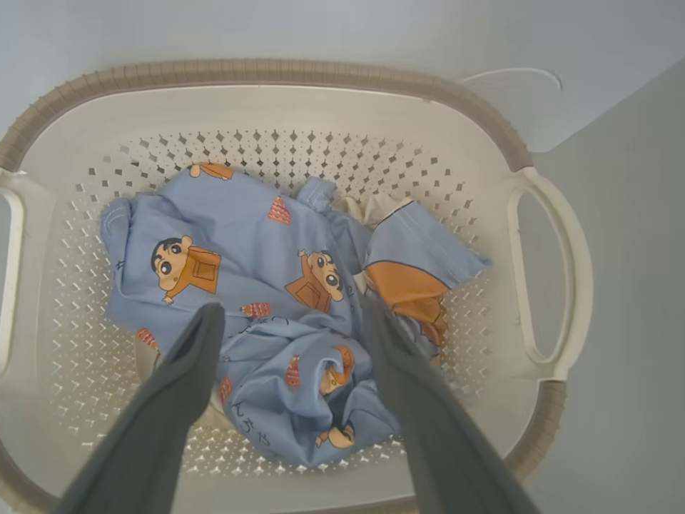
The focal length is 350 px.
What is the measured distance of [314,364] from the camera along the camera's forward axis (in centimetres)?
19.9

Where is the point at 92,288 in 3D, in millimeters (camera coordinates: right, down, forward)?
(-163, 21, 211)

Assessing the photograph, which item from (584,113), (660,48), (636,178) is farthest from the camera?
(636,178)

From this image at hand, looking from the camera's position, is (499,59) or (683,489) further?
(683,489)

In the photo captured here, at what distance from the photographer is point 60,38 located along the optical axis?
0.137m

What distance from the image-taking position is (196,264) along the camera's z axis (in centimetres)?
23.0

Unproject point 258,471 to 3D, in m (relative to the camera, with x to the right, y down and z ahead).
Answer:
(-0.048, 0.123, 0.197)

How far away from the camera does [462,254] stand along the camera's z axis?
0.230 meters

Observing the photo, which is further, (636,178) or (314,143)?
(636,178)

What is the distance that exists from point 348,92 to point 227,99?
0.069m

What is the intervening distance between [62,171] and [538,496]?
41.2 cm

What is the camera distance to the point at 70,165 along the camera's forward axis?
7.01 inches

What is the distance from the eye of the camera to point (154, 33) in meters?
0.146

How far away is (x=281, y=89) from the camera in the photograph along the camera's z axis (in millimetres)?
190

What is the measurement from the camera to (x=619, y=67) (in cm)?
22.3

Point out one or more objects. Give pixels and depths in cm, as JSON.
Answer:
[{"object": "light blue cartoon-print clothes", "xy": [247, 242], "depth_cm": 24.7}, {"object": "cream perforated plastic basket", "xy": [260, 71], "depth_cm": 18.0}]

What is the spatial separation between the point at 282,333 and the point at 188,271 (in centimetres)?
7.7

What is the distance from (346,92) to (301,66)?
2.9 centimetres
